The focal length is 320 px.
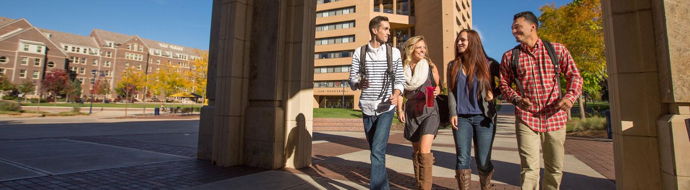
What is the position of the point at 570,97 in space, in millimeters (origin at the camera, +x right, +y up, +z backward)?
(1844, -23, -2594)

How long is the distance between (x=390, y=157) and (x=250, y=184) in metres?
3.26

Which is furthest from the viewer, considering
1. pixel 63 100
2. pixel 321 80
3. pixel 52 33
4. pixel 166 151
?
pixel 52 33

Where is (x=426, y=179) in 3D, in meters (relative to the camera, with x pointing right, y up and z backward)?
(0.77, -0.81, -3.02)

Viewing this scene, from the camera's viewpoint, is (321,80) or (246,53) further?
(321,80)

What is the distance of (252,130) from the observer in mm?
5180

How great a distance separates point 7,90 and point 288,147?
73.6 meters

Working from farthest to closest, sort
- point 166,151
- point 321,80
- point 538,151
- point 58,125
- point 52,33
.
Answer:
point 52,33 > point 321,80 > point 58,125 > point 166,151 > point 538,151

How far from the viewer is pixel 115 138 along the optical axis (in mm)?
8922

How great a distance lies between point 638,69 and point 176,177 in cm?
521

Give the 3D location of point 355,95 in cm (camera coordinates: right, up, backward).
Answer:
(164, -10, -4906)

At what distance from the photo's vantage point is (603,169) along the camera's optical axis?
5.27 meters

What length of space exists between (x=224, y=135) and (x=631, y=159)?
4999 millimetres

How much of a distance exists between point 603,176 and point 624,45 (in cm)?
268

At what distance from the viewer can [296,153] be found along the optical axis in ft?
16.6

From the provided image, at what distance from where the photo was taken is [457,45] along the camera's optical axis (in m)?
3.39

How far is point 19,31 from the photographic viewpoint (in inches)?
2494

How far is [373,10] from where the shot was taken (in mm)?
50031

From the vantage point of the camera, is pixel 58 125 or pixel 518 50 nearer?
pixel 518 50

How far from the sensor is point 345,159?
6070 mm

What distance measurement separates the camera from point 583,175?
459cm

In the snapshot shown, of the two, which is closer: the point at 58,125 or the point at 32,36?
the point at 58,125

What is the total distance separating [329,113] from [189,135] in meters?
15.0
